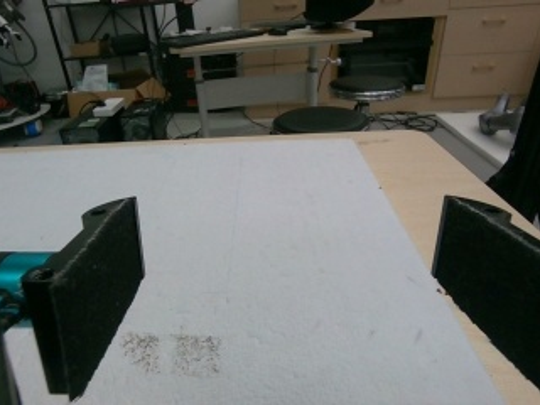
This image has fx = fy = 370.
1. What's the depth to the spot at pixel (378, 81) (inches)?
62.7
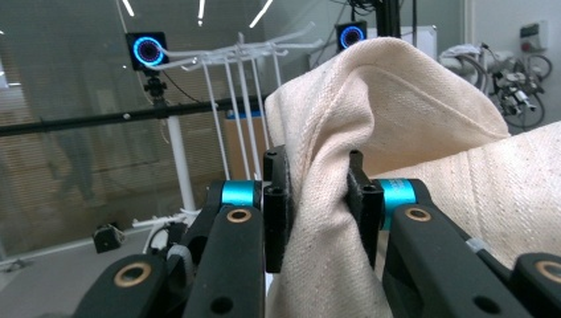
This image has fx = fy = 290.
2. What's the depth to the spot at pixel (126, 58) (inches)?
92.4
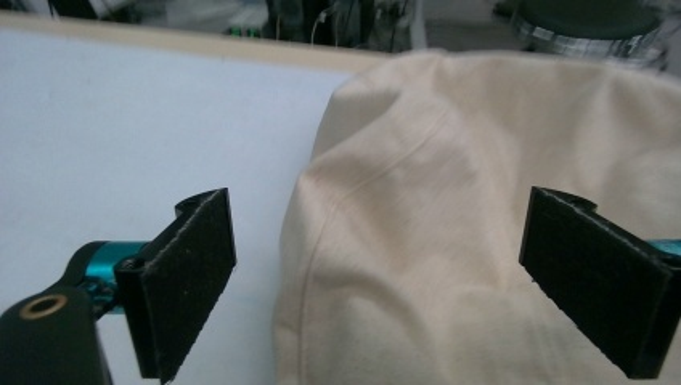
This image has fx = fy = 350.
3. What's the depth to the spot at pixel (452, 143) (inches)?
5.6
